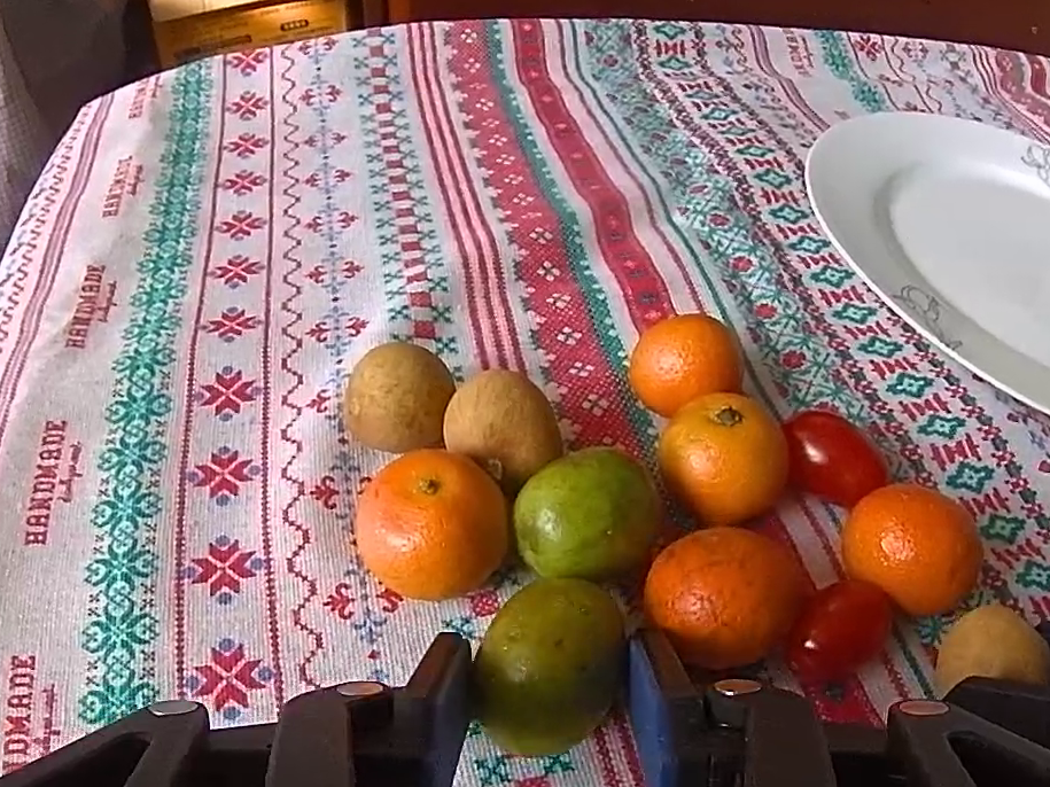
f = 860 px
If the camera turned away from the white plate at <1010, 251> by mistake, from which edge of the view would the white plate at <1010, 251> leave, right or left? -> right
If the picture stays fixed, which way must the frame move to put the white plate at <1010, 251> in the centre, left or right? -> right
